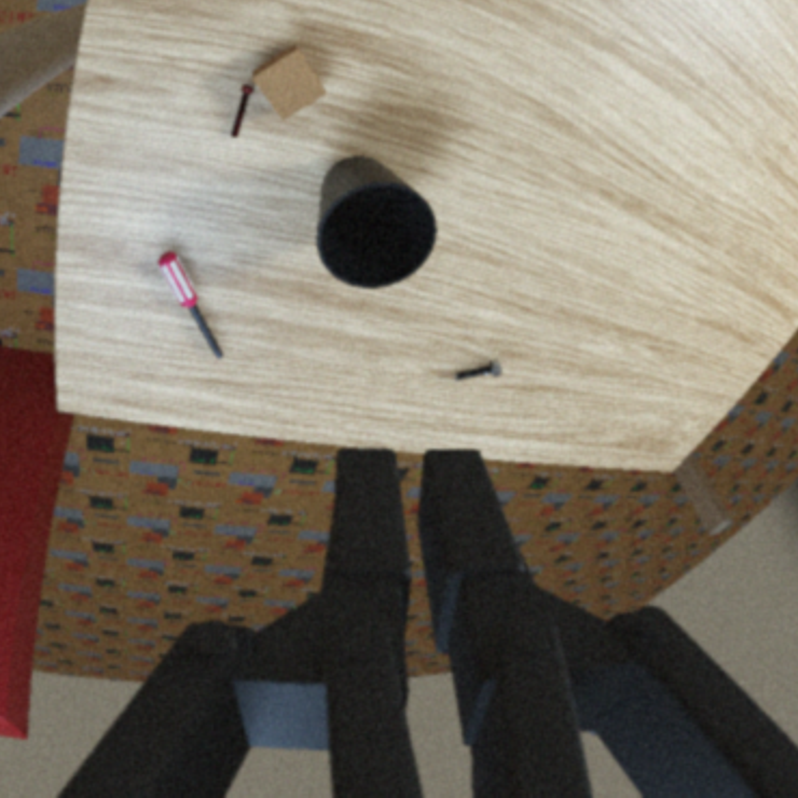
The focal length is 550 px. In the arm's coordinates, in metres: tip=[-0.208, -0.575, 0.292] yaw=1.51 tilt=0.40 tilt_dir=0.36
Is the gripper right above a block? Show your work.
Block: pixel (287, 83)
Where the gripper would land: (288, 76)
Gap right in the image ≈ -0.001 m
Gap up in the image ≈ -0.005 m
Image right, in the arm's axes = (cos(yaw), sin(yaw)) = (cos(1.51), sin(1.51)) = (0.061, 0.998)
Image up, in the arm's axes = (-sin(yaw), cos(yaw)) = (-0.998, 0.061)
Move = gap right × image right + gap up × image up = -0.001 × (0.061, 0.998) + (-0.005) × (-0.998, 0.061) = (0.005, -0.001) m
Goal = tip + move = (-0.208, -0.575) + (0.005, -0.001) = (-0.203, -0.576) m
Length of the move = √(0.005² + (-0.001)²) = 0.005 m
Lined up (within 0.02 m)? 0.005 < 0.02, so yes
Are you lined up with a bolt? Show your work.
Bolt: pixel (242, 108)
Where the gripper would land: (288, 76)
Gap right in the image ≈ -0.032 m
Gap up in the image ≈ -0.026 m
Image right, in the arm's axes = (cos(yaw), sin(yaw)) = (cos(1.51), sin(1.51)) = (0.061, 0.998)
Image up, in the arm's axes = (-sin(yaw), cos(yaw)) = (-0.998, 0.061)
Move = gap right × image right + gap up × image up = -0.032 × (0.061, 0.998) + (-0.026) × (-0.998, 0.061) = (0.024, -0.034) m
Goal = tip + move = (-0.208, -0.575) + (0.024, -0.034) = (-0.184, -0.609) m
Length of the move = √(0.024² + (-0.034)²) = 0.042 m
Lined up (within 0.02 m)? 0.042 ≥ 0.02, so no
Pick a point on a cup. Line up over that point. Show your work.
Cup: pixel (372, 225)
Where the gripper would land: (288, 76)
Gap right in the image ≈ 0.061 m
Gap up in the image ≈ -0.126 m
Image right, in the arm's axes = (cos(yaw), sin(yaw)) = (cos(1.51), sin(1.51)) = (0.061, 0.998)
Image up, in the arm's axes = (-sin(yaw), cos(yaw)) = (-0.998, 0.061)
Move = gap right × image right + gap up × image up = 0.061 × (0.061, 0.998) + (-0.126) × (-0.998, 0.061) = (0.129, 0.053) m
Goal = tip + move = (-0.208, -0.575) + (0.129, 0.053) = (-0.079, -0.522) m
Length of the move = √(0.129² + 0.053²) = 0.139 m
Lined up already (within 0.02 m)? 0.139 ≥ 0.02, so no
